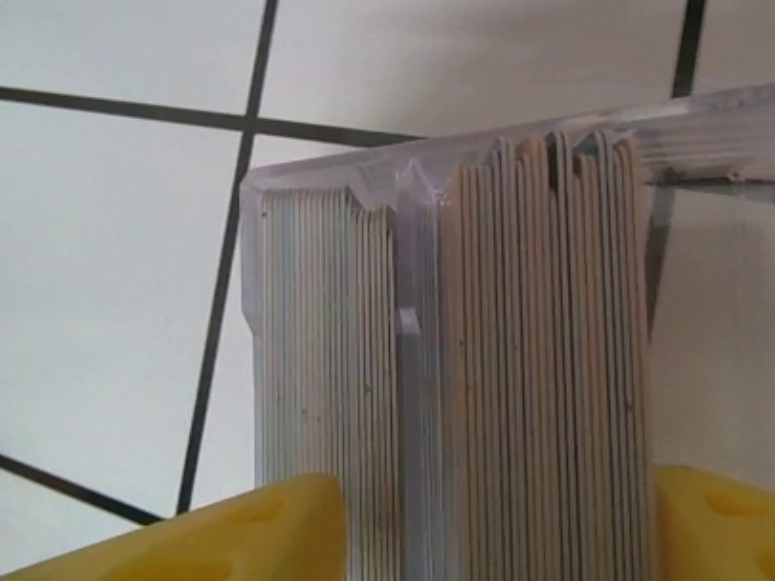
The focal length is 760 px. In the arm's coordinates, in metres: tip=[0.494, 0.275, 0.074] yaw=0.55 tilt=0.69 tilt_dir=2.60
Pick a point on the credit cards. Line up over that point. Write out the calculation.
Credit cards: pixel (532, 396)
Where the gripper would land: (490, 510)
Gap right in the picture ≈ 0.009 m
Gap up in the picture ≈ 0.014 m
Picture right, in the arm's axes = (cos(yaw), sin(yaw)) = (cos(0.55), sin(0.55)) = (0.853, 0.523)
Picture up, in the arm's axes = (-sin(yaw), cos(yaw)) = (-0.523, 0.853)
Move = gap right × picture right + gap up × picture up = 0.009 × (0.853, 0.523) + 0.014 × (-0.523, 0.853) = (0.000, 0.017) m
Goal = tip + move = (0.494, 0.275) + (0.000, 0.017) = (0.494, 0.292) m
Length of the move = √(0.000² + 0.017²) = 0.017 m
Already lined up (within 0.02 m)? 0.017 < 0.02, so yes
